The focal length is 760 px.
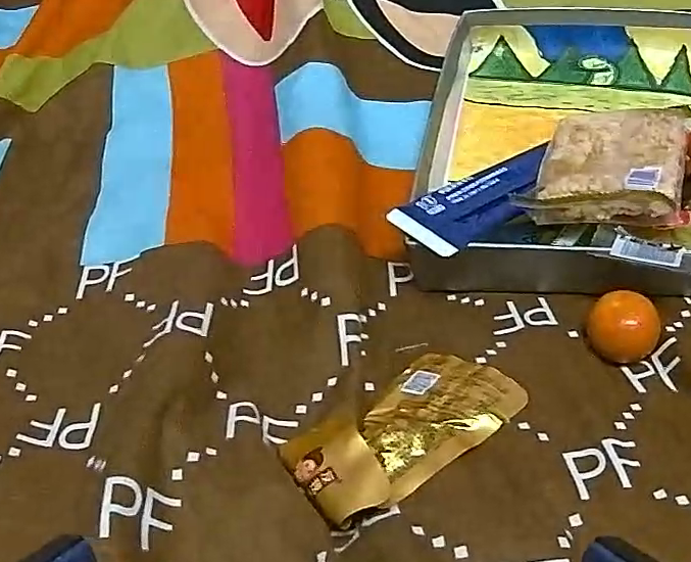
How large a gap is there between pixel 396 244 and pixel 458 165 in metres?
0.07

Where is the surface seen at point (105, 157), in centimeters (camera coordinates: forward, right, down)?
(46.5, -15.3, -8.1)

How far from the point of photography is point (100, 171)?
0.45 metres

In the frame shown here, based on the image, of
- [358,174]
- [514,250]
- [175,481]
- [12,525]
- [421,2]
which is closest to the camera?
[12,525]

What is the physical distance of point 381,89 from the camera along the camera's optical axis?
50.1 centimetres

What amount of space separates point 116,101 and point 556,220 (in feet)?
1.03

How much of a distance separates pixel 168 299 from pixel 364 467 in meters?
0.14

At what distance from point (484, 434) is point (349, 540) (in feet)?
0.23

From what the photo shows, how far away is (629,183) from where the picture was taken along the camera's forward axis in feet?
1.11

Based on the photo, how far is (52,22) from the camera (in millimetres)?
581

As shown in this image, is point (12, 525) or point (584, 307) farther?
point (584, 307)

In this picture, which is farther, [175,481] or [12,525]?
[175,481]

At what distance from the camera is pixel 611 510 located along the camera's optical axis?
249mm

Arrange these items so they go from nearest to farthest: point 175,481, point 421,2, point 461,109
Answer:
point 175,481, point 461,109, point 421,2

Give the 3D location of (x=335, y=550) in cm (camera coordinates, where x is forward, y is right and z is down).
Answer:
(24.7, -0.3, 9.1)

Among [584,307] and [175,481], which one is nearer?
[175,481]

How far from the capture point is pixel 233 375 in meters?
0.33

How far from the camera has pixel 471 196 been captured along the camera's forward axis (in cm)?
38.9

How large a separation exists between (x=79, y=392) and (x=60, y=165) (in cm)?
19.6

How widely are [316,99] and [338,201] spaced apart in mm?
83

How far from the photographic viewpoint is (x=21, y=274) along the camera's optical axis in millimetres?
382

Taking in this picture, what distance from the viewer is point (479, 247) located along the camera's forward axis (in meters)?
0.36

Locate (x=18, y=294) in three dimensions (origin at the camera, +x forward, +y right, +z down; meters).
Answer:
(0.369, -0.170, 0.004)
